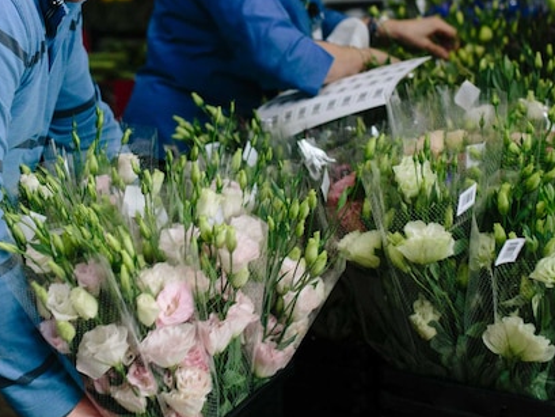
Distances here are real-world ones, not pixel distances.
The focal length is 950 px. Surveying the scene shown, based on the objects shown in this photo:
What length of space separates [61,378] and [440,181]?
49 centimetres

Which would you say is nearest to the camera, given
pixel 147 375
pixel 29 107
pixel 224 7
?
pixel 147 375

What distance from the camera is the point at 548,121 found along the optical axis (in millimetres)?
1349

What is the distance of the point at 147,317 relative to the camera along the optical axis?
916mm

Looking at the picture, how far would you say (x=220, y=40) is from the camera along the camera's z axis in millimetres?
1971

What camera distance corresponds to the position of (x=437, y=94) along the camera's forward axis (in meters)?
1.43

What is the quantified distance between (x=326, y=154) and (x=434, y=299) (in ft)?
0.86

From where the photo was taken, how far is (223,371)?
1.02 meters

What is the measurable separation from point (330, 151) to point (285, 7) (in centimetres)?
76

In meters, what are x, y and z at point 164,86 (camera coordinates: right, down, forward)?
(-0.25, -0.27, 2.06)

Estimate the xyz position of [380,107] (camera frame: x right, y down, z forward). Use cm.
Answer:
(17, -17, 162)

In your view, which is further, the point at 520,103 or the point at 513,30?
the point at 513,30

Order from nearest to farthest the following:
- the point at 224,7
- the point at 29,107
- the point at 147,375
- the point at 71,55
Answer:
the point at 147,375
the point at 29,107
the point at 71,55
the point at 224,7

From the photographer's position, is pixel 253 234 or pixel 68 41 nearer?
pixel 253 234

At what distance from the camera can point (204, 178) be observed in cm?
108

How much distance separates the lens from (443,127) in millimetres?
1344

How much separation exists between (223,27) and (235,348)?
38.5 inches

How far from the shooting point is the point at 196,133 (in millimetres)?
1431

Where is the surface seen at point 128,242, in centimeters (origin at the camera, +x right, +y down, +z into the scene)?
(-15, 3, 94)

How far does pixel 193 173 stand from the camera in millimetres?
1100

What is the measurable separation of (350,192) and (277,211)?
19 cm

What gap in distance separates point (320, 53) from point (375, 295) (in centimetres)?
71

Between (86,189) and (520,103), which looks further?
(520,103)
